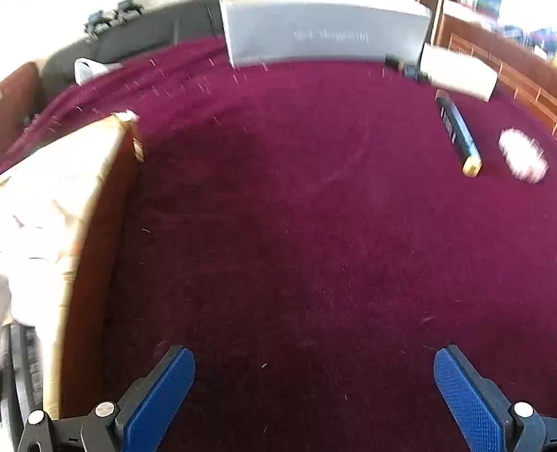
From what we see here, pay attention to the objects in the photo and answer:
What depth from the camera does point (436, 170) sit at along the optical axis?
0.202 meters

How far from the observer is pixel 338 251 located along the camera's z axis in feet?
0.516

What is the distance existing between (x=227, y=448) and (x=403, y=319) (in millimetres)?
107

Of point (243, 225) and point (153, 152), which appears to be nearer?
point (243, 225)

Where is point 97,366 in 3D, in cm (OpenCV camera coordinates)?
(-9.6, 6.6, 11.0)

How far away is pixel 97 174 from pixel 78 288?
8.5cm

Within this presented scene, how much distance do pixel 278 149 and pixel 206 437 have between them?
200mm

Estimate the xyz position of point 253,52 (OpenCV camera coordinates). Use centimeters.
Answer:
(-4.2, -25.0, 35.1)

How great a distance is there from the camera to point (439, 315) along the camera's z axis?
12.7 centimetres

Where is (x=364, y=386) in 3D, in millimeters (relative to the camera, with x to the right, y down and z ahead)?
(38, 72, 109)

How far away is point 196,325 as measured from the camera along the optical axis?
13.4 centimetres

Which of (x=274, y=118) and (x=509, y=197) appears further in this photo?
(x=274, y=118)

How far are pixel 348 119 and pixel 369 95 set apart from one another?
2.81 inches

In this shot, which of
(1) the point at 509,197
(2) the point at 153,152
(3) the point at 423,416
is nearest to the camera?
(3) the point at 423,416

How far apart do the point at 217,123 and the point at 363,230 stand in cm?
17.5

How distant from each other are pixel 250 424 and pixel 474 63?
0.537m

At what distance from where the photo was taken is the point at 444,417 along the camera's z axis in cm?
9.3

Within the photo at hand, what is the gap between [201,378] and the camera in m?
0.116

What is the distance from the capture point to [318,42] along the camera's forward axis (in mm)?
345

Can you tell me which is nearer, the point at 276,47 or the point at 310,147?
the point at 310,147

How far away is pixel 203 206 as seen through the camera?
0.611 feet

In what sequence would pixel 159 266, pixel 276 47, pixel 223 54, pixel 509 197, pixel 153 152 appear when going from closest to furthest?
1. pixel 159 266
2. pixel 509 197
3. pixel 153 152
4. pixel 276 47
5. pixel 223 54

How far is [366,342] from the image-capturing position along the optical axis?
12.3 cm
